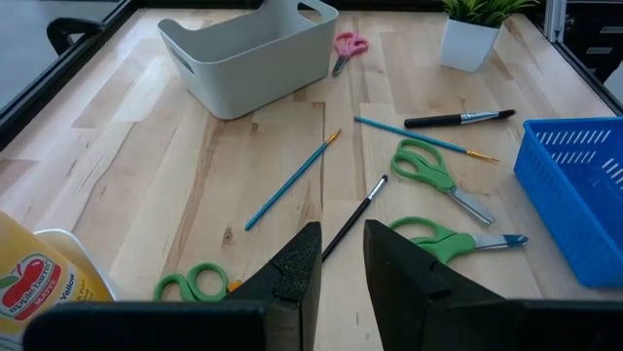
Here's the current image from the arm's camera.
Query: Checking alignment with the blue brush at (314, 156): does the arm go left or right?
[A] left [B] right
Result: A
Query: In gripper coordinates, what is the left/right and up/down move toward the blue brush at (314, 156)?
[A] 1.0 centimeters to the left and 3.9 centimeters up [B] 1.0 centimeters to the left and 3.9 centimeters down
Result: B
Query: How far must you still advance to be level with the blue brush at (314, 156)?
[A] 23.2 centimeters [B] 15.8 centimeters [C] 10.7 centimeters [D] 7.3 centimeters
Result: A
